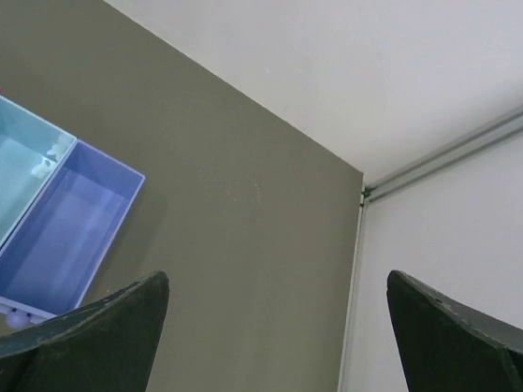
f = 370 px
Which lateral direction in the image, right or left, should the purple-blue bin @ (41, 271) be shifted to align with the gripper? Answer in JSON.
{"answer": "right"}
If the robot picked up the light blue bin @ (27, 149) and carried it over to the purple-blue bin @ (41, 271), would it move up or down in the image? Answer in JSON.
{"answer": "down"}
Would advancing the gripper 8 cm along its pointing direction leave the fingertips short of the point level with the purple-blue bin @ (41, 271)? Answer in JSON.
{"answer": true}
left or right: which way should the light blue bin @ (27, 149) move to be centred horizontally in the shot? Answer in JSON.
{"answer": "right"}
